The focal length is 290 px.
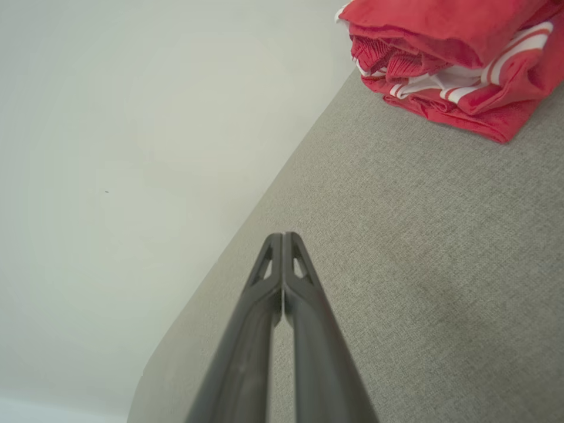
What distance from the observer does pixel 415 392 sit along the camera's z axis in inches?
5.73

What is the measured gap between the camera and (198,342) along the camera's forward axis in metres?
0.40

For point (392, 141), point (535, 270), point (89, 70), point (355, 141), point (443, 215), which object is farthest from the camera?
point (89, 70)

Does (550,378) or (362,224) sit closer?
(550,378)

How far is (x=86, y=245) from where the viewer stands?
0.70 meters

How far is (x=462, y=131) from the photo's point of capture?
0.673 feet

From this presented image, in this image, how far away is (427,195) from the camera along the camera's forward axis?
20.1 cm

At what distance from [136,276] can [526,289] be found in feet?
2.63

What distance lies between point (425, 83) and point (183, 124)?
0.51 meters

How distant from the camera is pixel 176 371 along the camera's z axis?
1.373ft

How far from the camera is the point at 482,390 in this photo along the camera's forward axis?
0.12 meters

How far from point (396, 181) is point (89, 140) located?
2.047 feet

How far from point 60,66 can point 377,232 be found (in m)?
0.65

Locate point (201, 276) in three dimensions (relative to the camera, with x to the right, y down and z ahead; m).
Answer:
(-0.214, 0.174, 0.767)

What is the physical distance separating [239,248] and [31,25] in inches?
21.12

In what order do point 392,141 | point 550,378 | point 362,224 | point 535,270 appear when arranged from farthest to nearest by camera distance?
point 392,141 > point 362,224 > point 535,270 > point 550,378

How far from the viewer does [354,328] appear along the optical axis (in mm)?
195

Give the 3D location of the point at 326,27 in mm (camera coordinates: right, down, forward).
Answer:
(86, -350, 569)

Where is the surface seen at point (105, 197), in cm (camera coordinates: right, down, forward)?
(-39.3, -3.1, 65.6)

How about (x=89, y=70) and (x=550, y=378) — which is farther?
(x=89, y=70)

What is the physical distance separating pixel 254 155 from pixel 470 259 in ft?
1.79

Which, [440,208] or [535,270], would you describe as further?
[440,208]

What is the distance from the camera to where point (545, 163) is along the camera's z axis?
0.15 meters
